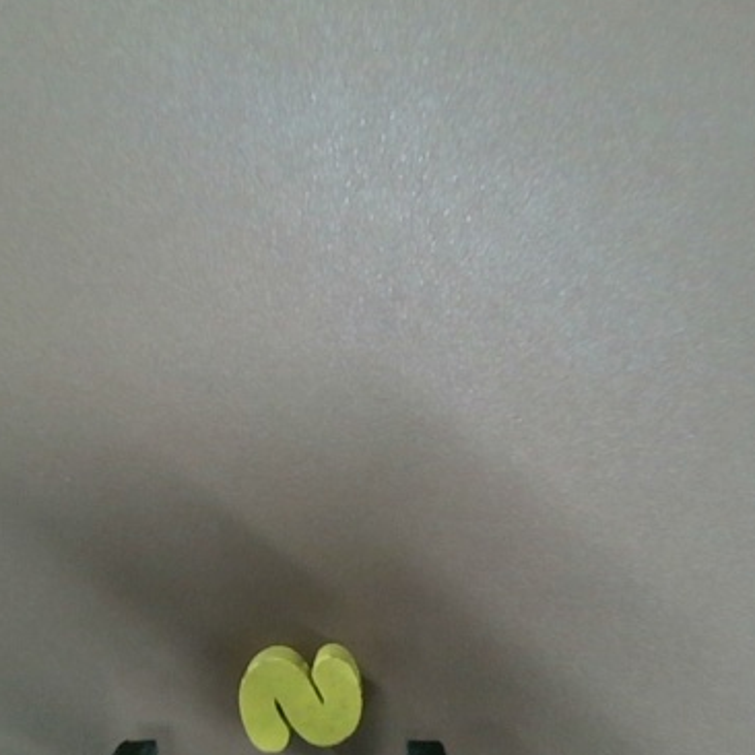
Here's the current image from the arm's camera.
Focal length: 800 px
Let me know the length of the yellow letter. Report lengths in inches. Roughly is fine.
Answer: 1
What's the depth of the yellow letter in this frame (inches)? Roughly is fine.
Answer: 6
